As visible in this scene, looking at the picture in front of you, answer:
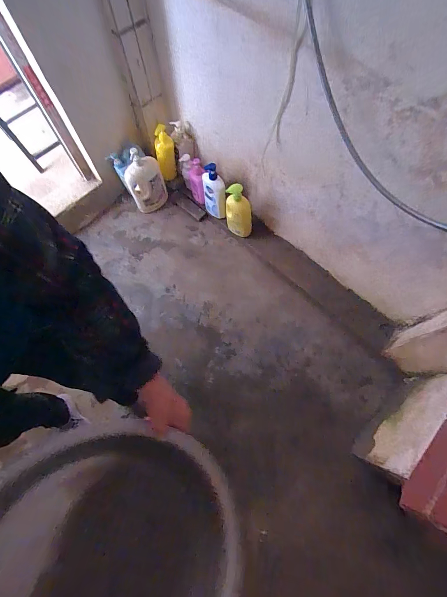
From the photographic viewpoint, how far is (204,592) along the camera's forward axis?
0.564 metres

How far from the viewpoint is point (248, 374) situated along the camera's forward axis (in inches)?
46.89

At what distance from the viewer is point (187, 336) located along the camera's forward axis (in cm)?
126.0

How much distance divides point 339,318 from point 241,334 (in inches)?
15.63

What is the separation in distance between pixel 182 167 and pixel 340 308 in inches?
35.94

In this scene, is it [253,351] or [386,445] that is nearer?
[386,445]

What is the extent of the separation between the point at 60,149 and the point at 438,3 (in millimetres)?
1703

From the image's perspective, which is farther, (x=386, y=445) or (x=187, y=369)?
(x=187, y=369)

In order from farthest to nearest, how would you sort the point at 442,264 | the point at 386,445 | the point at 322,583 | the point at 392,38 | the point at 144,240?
the point at 144,240 → the point at 322,583 → the point at 386,445 → the point at 442,264 → the point at 392,38

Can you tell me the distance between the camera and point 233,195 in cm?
116.5

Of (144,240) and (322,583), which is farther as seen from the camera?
(144,240)

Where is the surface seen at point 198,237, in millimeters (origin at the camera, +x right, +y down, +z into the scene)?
(-118, -289, 1427)

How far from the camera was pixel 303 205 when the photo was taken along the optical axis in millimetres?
1088

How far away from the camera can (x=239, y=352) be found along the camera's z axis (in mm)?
1225

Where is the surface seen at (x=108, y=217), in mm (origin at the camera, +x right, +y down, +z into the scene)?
(-555, -389, 1444)

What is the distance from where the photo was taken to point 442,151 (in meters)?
0.639

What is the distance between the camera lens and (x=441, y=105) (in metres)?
0.598

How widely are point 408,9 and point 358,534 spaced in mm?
1439

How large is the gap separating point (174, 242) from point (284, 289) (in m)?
0.559

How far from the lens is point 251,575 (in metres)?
1.143

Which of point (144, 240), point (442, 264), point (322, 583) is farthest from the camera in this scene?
point (144, 240)

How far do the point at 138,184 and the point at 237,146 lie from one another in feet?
1.515

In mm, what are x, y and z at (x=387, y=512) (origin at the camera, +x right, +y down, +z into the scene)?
(556, 724, 1034)
